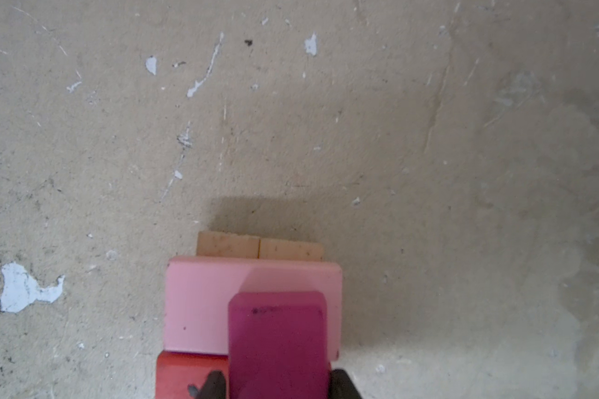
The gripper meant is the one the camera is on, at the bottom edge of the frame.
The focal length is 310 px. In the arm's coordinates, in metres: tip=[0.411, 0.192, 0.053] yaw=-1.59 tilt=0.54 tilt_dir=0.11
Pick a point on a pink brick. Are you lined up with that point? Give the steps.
Pink brick: pixel (202, 306)
Going straight down, the gripper lands at: (271, 390)
Error right in the picture ≈ -0.024 m
Error up in the picture ≈ 0.022 m
Picture right, in the arm's axes = (cos(yaw), sin(yaw)) = (cos(-1.59), sin(-1.59)) = (-0.019, -1.000)
Picture up, in the arm's axes = (-sin(yaw), cos(yaw)) = (1.000, -0.019)
Move = error right · picture right + error up · picture up = -0.024 · (-0.019, -1.000) + 0.022 · (1.000, -0.019) = (0.022, 0.024) m
New position = tip + move = (0.411, 0.192) + (0.022, 0.024) = (0.433, 0.216) m
Distance to move = √(0.022² + 0.024²) = 0.033 m
Lined up (within 0.02 m)? 0.033 ≥ 0.02, so no
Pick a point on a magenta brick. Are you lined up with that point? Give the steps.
Magenta brick: pixel (279, 344)
Going straight down, the gripper lands at: (271, 390)
Error right in the picture ≈ 0.003 m
Error up in the picture ≈ 0.016 m
Picture right, in the arm's axes = (cos(yaw), sin(yaw)) = (cos(-1.59), sin(-1.59)) = (-0.019, -1.000)
Picture up, in the arm's axes = (-sin(yaw), cos(yaw)) = (1.000, -0.019)
Move = error right · picture right + error up · picture up = 0.003 · (-0.019, -1.000) + 0.016 · (1.000, -0.019) = (0.016, -0.003) m
New position = tip + move = (0.411, 0.192) + (0.016, -0.003) = (0.427, 0.189) m
Distance to move = √(0.016² + (-0.003)²) = 0.016 m
Lined up (within 0.02 m)? 0.016 < 0.02, so yes
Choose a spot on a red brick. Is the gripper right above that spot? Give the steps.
Red brick: pixel (183, 392)
Going straight down, the gripper lands at: (271, 390)
Error right in the picture ≈ -0.032 m
Error up in the picture ≈ -0.007 m
Picture right, in the arm's axes = (cos(yaw), sin(yaw)) = (cos(-1.59), sin(-1.59)) = (-0.019, -1.000)
Picture up, in the arm's axes = (-sin(yaw), cos(yaw)) = (1.000, -0.019)
Move = error right · picture right + error up · picture up = -0.032 · (-0.019, -1.000) + (-0.007) · (1.000, -0.019) = (-0.006, 0.032) m
New position = tip + move = (0.411, 0.192) + (-0.006, 0.032) = (0.405, 0.224) m
Distance to move = √((-0.006)² + 0.032²) = 0.033 m
Lined up (within 0.02 m)? 0.033 ≥ 0.02, so no
